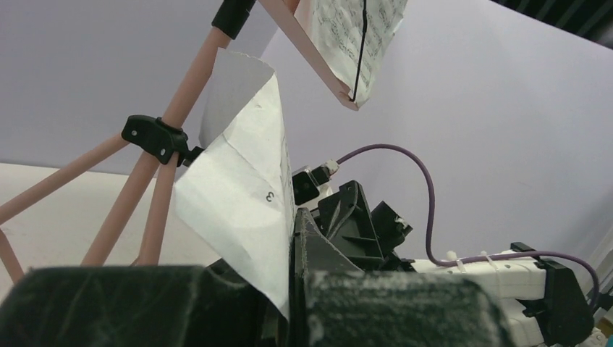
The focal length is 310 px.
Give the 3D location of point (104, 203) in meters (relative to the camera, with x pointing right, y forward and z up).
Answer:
(-0.433, 0.663, -0.064)

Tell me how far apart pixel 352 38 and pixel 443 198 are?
58.5 centimetres

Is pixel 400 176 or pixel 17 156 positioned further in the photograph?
pixel 400 176

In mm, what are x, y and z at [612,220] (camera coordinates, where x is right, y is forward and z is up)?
(683, 692, -105)

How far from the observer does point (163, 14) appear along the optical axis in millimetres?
658

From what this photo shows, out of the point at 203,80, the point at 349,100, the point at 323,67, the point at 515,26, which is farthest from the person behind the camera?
the point at 515,26

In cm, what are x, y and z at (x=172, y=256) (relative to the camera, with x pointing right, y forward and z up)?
(-27.4, 63.6, -17.1)

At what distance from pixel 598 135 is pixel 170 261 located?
98.0 cm

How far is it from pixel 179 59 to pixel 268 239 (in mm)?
794

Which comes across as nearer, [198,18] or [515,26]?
[198,18]

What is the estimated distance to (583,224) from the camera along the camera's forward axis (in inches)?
27.90

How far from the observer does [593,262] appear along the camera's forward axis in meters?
0.685

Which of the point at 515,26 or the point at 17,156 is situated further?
the point at 515,26

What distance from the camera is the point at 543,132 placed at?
0.747 metres

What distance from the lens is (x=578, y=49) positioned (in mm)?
737

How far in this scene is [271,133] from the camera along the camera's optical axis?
97mm

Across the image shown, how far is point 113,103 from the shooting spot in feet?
2.297

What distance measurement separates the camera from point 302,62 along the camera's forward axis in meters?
0.947

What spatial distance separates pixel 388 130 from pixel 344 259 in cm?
81.1

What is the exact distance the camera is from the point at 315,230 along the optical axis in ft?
0.352

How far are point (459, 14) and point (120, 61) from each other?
2.732ft

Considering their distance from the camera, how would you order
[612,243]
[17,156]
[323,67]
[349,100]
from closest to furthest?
[323,67], [349,100], [17,156], [612,243]

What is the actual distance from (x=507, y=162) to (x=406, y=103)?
289mm
